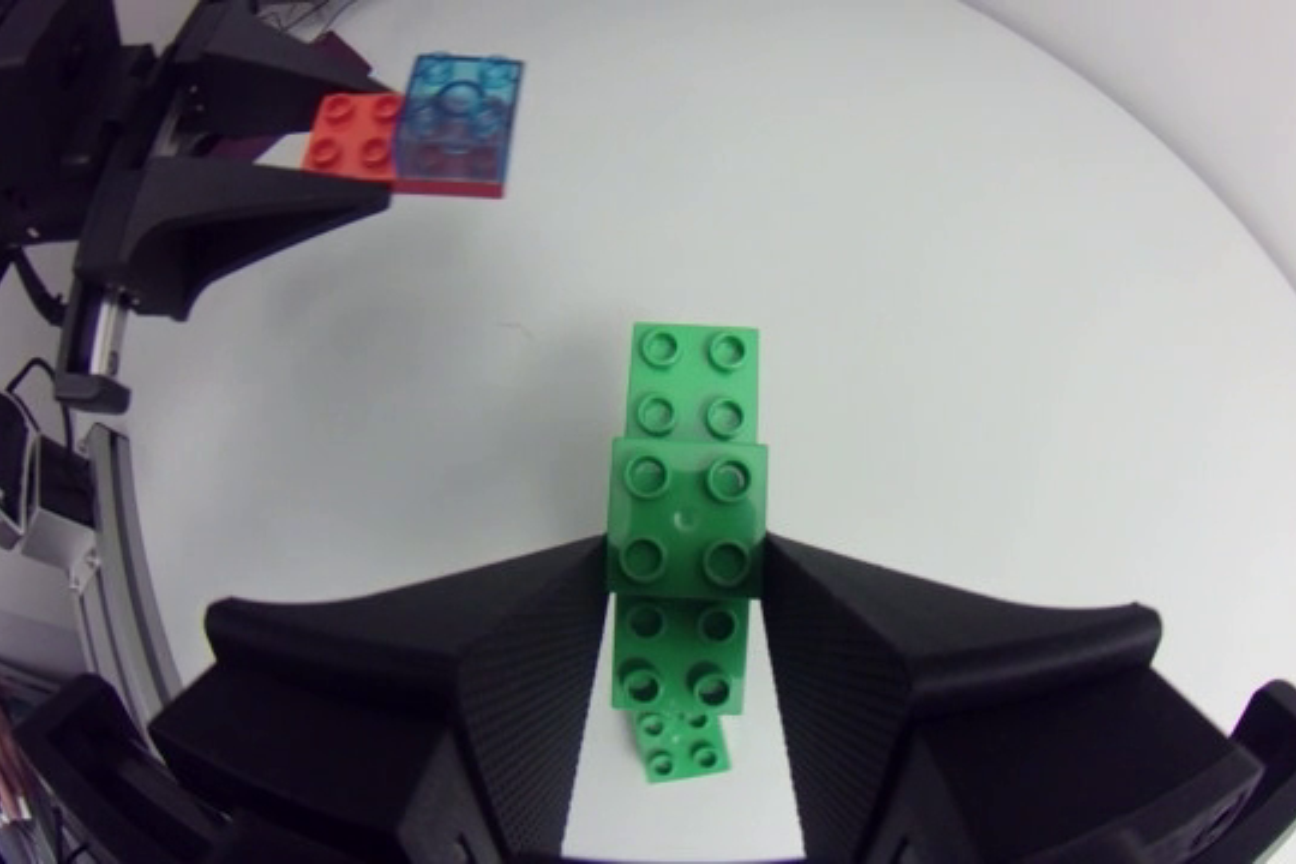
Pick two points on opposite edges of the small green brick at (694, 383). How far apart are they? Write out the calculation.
Actual span ≈ 3.0 cm
Edge pixels: (629, 380), (756, 386)
Apparent span = √((756 - 629)² + (386 - 380)²) = 127 px
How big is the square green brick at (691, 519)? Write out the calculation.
Actual span ≈ 3.1 cm
Edge pixels: (608, 515), (763, 523)
Apparent span = √((763 - 608)² + (523 - 515)²) = 155 px
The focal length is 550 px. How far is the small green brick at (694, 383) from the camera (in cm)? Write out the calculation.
Distance = focal length × actual span / apparent span = 550 × 3.0 / 127 = 13.0 cm
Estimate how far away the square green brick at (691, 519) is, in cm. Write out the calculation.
Distance = focal length × actual span / apparent span = 550 × 3.1 / 155 = 11.0 cm
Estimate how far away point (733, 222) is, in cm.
28.2
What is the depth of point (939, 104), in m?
0.33
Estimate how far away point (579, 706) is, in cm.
8.3
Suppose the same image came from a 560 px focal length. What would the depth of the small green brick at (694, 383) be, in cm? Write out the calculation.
Distance = focal length × actual span / apparent span = 560 × 3.0 / 127 = 13.2 cm
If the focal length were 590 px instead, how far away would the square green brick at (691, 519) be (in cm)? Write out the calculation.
Distance = focal length × actual span / apparent span = 590 × 3.1 / 155 = 11.8 cm
